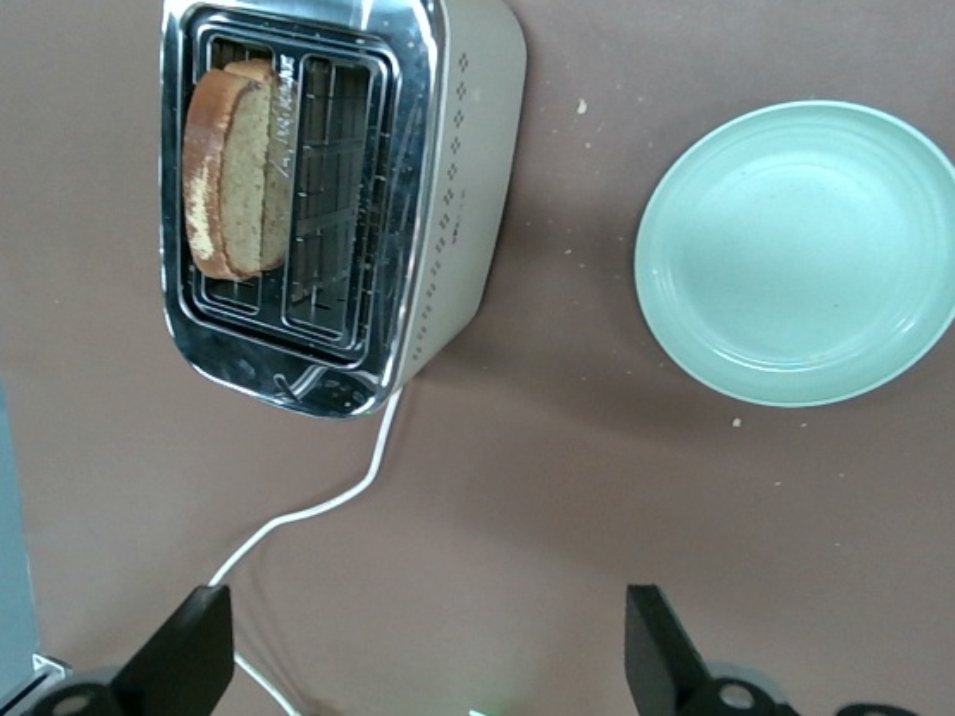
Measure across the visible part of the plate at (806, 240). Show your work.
Real size ≈ 19.8 cm
Opposite edges: (805, 102), (805, 405)
Size in the image = 405 − 102 = 303 px
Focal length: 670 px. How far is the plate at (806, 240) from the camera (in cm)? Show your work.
Distance from the camera = focal length × real size ÷ size in the image = 670 × 19.8 ÷ 303 = 43.8 cm
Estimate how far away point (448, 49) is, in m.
0.305
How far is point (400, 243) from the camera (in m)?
0.333
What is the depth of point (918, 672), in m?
0.518
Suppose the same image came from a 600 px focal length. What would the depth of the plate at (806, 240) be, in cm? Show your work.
Distance from the camera = focal length × real size ÷ size in the image = 600 × 19.8 ÷ 303 = 39.2 cm
